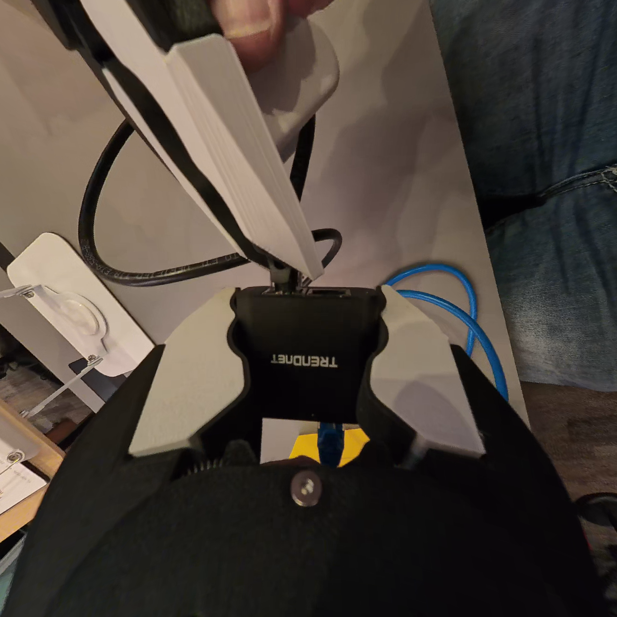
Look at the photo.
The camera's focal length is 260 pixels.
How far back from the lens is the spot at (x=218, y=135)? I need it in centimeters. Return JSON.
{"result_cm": 6.3}
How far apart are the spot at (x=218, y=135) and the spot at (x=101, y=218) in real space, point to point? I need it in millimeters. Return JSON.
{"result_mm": 349}
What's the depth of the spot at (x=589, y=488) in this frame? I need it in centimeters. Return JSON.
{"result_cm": 124.2}
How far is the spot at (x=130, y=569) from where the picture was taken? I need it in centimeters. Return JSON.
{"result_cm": 4.0}
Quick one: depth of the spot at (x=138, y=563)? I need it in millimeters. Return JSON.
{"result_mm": 41}
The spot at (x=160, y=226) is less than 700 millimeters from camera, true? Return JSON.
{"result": true}
